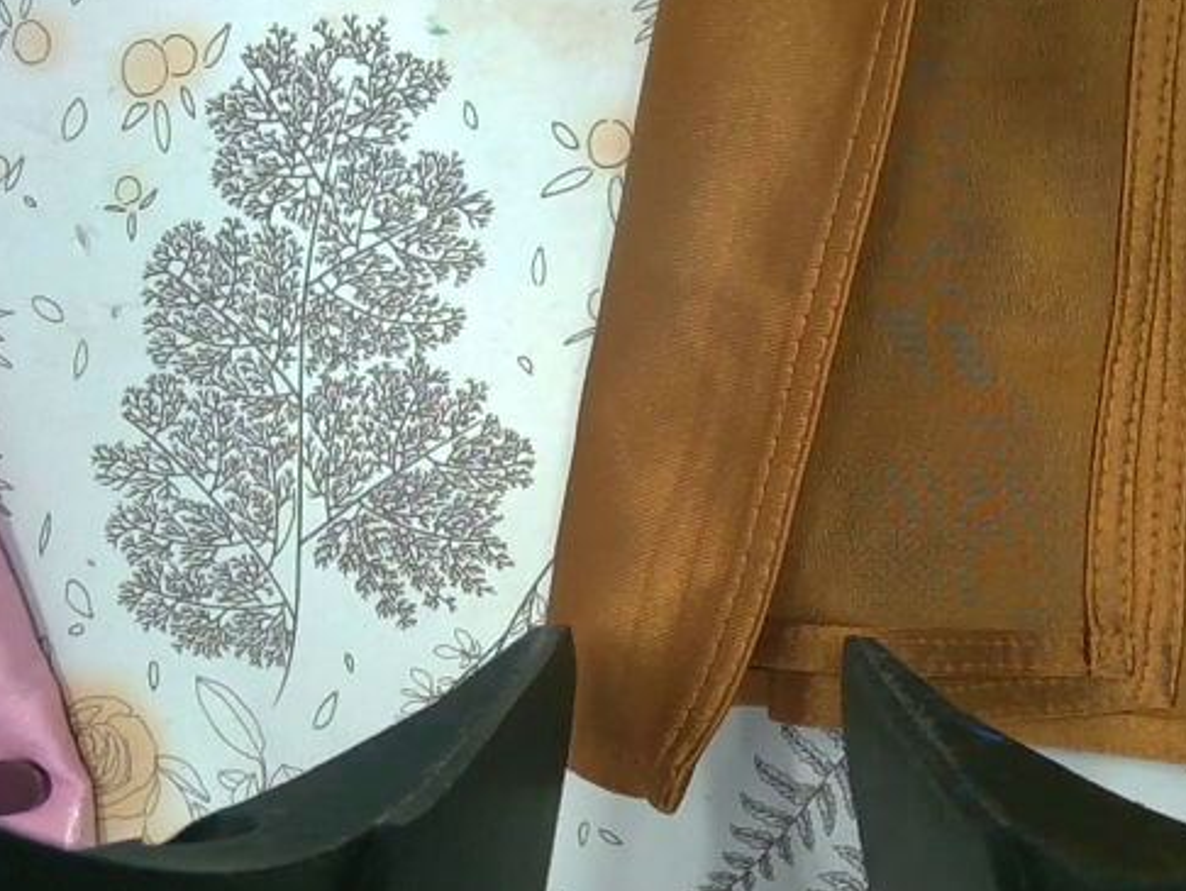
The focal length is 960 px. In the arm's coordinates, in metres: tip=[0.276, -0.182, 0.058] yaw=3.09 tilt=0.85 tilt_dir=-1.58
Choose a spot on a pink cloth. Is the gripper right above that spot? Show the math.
Pink cloth: pixel (8, 711)
Going straight down, the gripper lands at: (705, 649)
Offset right in the picture ≈ -0.143 m
Offset up in the picture ≈ -0.019 m
Picture right, in the arm's axes = (cos(yaw), sin(yaw)) = (cos(3.09), sin(3.09)) = (-0.999, 0.052)
Picture up, in the arm's axes = (-sin(yaw), cos(yaw)) = (-0.052, -0.999)
Move = offset right × picture right + offset up × picture up = -0.143 × (-0.999, 0.052) + (-0.019) × (-0.052, -0.999) = (0.144, 0.012) m
New position = tip + move = (0.276, -0.182) + (0.144, 0.012) = (0.420, -0.170) m
Length of the move = √(0.144² + 0.012²) = 0.144 m
Lined up (within 0.02 m)? 0.144 ≥ 0.02, so no
